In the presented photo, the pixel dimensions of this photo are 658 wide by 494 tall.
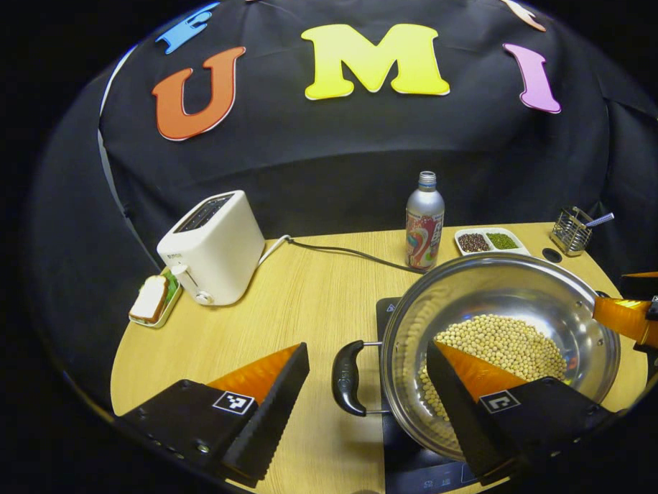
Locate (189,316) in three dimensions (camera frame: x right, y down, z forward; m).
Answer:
(-0.294, 0.155, 0.389)

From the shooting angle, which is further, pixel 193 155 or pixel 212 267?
pixel 193 155

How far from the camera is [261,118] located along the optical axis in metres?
0.467

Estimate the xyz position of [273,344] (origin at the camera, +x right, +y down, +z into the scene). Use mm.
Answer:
(-93, 168, 323)

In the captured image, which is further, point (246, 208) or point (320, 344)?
point (246, 208)

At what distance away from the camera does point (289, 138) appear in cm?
50.3

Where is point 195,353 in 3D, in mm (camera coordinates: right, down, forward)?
(-248, 204, 315)

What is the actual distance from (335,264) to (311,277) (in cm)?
5.6

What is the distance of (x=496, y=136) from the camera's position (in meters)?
0.422

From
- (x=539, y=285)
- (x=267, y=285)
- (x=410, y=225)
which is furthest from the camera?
(x=267, y=285)

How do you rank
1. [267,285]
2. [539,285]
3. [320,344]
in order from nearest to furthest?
[539,285] < [320,344] < [267,285]

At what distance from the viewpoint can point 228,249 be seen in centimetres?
38.8

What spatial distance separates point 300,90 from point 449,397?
2.073 feet

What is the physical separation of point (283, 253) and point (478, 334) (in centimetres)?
43.0

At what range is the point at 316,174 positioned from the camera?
1.830 ft

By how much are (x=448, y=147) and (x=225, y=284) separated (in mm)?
623

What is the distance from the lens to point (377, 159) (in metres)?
0.533

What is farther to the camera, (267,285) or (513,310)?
(267,285)

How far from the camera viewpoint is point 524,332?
0.183 metres

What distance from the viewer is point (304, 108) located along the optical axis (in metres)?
0.457

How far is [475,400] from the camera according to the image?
0.061 meters

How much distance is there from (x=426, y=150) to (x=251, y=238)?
1.608ft
